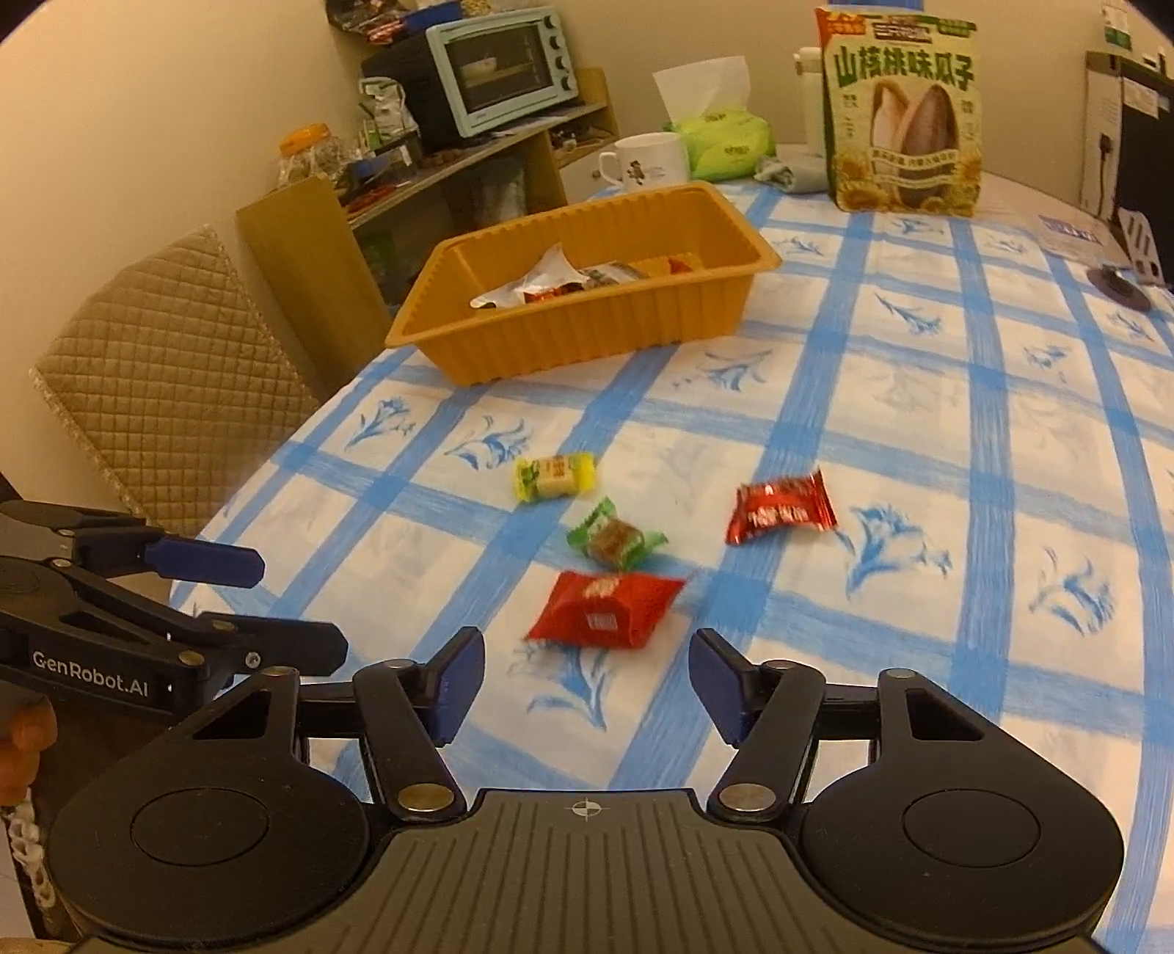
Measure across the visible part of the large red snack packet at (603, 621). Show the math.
Actual size ≈ 3.4 cm
Opposite edges: (602, 649), (607, 574)
Size in pixels = √((607 - 602)² + (649 - 574)²) = 75 px
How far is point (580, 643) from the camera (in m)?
0.244
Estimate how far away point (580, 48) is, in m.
1.091
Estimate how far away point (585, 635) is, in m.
0.235
